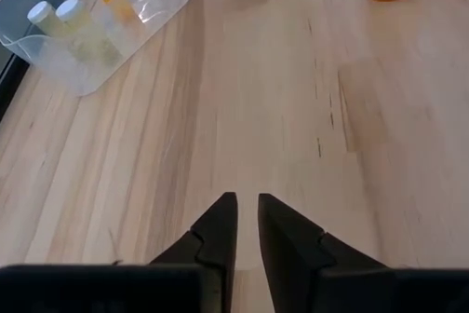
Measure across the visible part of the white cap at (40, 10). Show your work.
True size ≈ 2.6 cm
Opposite edges: (30, 21), (47, 4)
Apparent size = sqrt((47 - 30)^2 + (21 - 4)^2) = 24 px
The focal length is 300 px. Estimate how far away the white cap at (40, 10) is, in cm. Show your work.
Depth = focal length * true size / apparent size = 300 * 2.6 / 24 = 32.5 cm
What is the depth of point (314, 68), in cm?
22.8
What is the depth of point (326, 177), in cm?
18.4
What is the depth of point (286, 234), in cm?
7.3
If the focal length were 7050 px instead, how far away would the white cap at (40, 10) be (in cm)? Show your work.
Depth = focal length * true size / apparent size = 7050 * 2.6 / 24 = 763.8 cm
